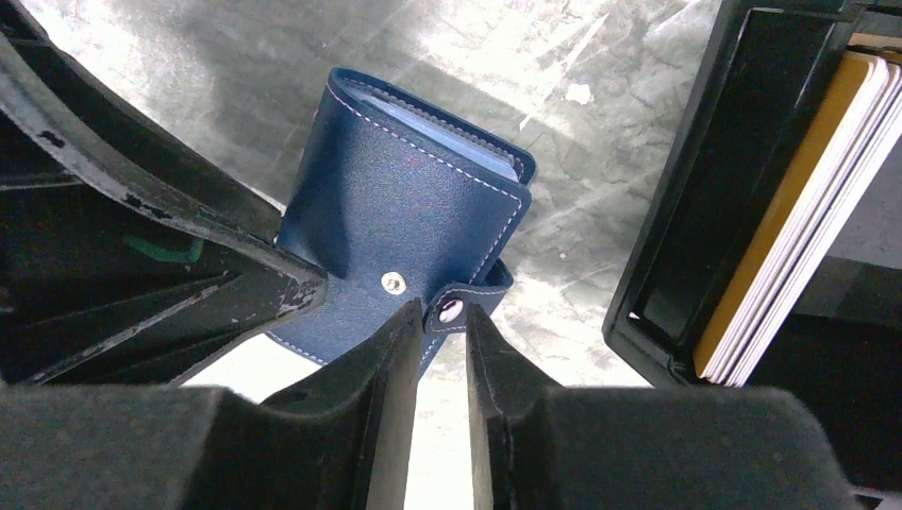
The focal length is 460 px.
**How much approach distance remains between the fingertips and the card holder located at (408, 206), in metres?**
0.021 metres.

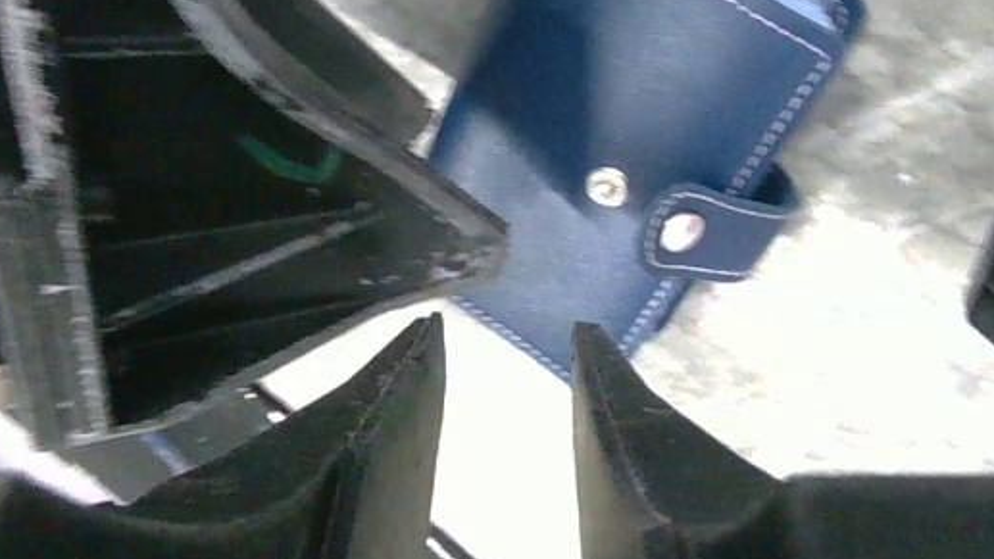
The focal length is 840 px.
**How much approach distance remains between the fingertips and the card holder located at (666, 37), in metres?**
0.053 metres.

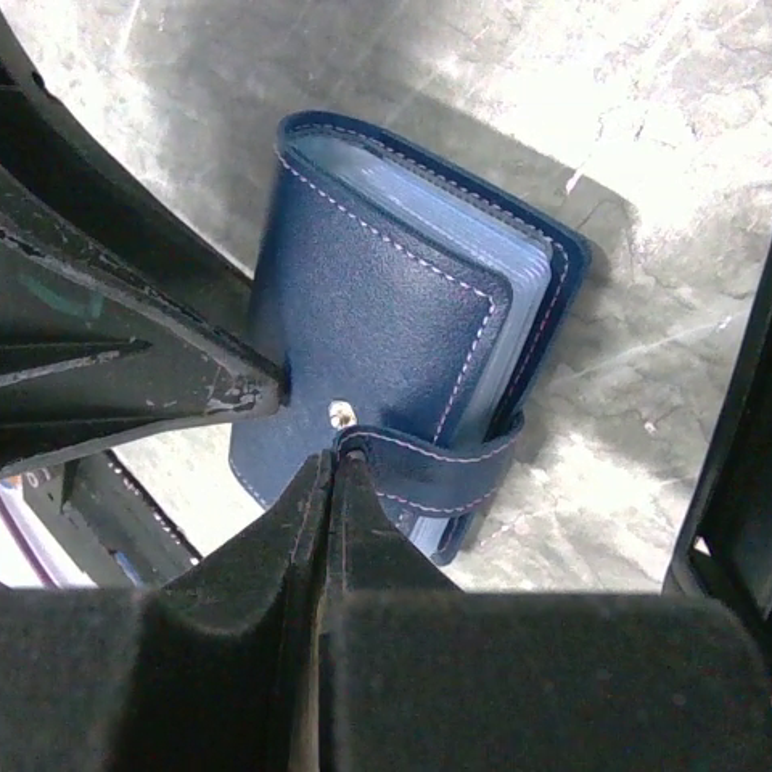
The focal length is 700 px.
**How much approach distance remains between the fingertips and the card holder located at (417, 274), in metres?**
0.020 metres.

